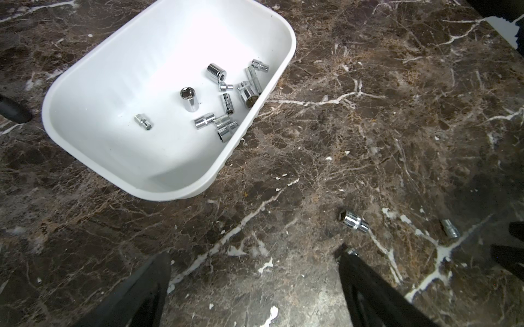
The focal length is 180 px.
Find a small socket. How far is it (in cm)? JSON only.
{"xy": [224, 97], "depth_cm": 24.4}
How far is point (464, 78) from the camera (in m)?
0.325
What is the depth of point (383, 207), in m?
0.226
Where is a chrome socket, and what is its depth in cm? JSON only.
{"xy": [257, 64], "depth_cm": 26.7}
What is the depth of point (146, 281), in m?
0.074
